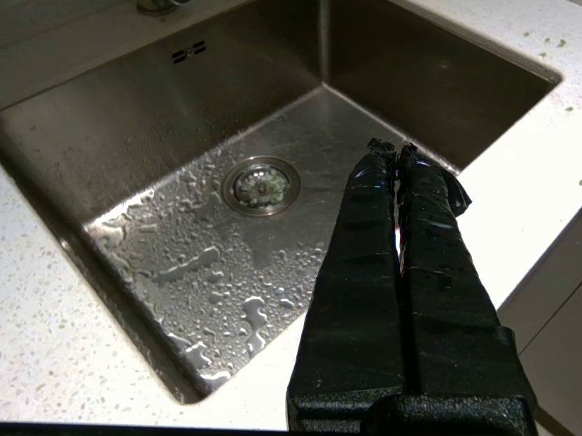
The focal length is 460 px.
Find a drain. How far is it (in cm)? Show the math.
Pixel: (260, 185)
Opposite edges: (223, 186), (300, 186)
Size in the image = 300 - 223 = 77 px
Real size ≈ 11.3 cm
Depth = focal length · real size / size in the image = 460 · 11.3 / 77 = 67.5 cm
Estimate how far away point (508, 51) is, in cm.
54.8
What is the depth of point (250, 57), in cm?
66.6
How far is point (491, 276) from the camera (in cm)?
34.9
